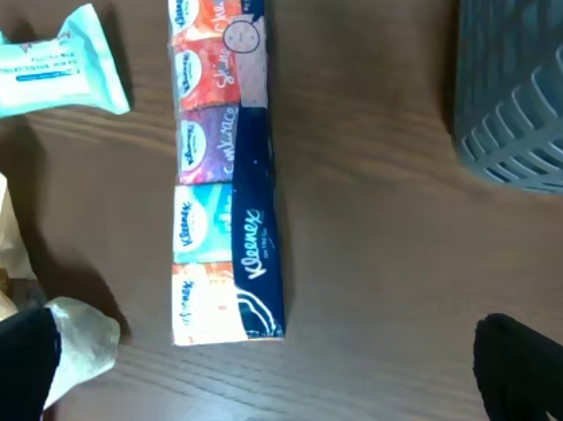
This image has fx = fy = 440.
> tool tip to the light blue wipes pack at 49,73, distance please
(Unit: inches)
12.3
